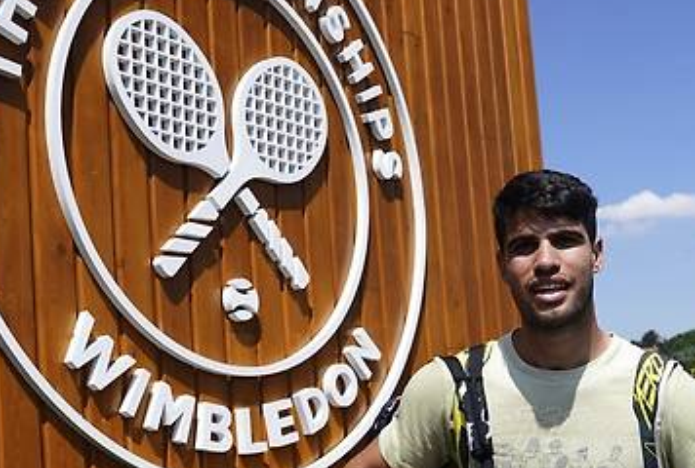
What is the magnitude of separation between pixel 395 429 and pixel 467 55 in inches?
133

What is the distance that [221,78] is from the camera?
416cm

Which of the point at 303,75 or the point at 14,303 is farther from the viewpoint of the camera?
the point at 303,75

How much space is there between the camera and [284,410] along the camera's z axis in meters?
4.09

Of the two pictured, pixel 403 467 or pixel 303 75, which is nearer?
pixel 403 467

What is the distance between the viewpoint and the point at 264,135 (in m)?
4.23

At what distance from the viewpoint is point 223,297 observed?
3984mm

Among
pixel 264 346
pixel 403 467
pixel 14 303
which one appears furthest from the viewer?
pixel 264 346

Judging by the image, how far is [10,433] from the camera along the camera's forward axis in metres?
3.30

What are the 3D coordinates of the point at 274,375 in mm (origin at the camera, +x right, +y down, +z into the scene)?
(-242, 468, 4080)

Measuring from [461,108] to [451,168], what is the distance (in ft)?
1.05

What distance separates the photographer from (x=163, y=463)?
3.68 m

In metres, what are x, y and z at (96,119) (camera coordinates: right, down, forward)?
(-0.75, -0.34, 3.70)

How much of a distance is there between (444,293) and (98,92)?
1.86 metres

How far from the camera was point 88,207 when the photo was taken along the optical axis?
362cm

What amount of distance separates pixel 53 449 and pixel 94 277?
19.8 inches

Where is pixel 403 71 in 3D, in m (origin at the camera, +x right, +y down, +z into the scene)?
(0.23, -0.66, 5.03)

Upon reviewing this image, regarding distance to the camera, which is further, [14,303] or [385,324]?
[385,324]

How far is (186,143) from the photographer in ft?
12.9

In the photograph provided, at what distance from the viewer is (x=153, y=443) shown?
3661 mm

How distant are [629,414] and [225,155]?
7.04ft

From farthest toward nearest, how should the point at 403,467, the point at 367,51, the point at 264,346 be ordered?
the point at 367,51 → the point at 264,346 → the point at 403,467

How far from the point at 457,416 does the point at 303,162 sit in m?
2.18
